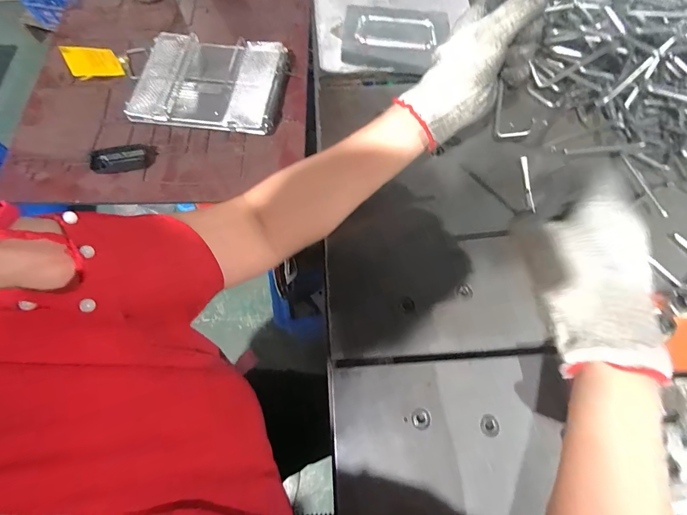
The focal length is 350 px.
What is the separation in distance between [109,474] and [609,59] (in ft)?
2.28

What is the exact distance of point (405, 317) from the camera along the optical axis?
1.189 ft

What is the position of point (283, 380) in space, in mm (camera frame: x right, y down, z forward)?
(-112, 230, 645)

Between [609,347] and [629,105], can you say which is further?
[629,105]

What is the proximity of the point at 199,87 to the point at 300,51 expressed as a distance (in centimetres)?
25.5

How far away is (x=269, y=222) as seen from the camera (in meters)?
0.36

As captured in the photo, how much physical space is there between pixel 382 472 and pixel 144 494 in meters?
0.19

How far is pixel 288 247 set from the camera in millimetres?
368

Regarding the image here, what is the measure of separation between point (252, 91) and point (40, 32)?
72.38 inches

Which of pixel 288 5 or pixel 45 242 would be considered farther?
pixel 288 5

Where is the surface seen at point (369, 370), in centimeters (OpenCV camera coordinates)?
(2.6, 11.2, 34.2)

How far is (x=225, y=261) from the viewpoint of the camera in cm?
35.0

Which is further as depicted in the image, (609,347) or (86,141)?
(86,141)

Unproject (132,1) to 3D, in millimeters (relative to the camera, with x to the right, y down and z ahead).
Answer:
(-572, -692, 936)

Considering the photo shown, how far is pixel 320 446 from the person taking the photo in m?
0.62

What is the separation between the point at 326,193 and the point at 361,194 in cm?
3.6

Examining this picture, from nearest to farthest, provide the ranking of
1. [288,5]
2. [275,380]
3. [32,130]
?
[275,380], [32,130], [288,5]

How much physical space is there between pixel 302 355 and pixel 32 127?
0.95 metres

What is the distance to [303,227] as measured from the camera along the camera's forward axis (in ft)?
1.19

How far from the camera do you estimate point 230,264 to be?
0.35m

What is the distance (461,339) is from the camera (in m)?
0.35

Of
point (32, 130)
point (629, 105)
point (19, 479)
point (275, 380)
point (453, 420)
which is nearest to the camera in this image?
point (19, 479)

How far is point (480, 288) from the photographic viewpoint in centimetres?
37.1
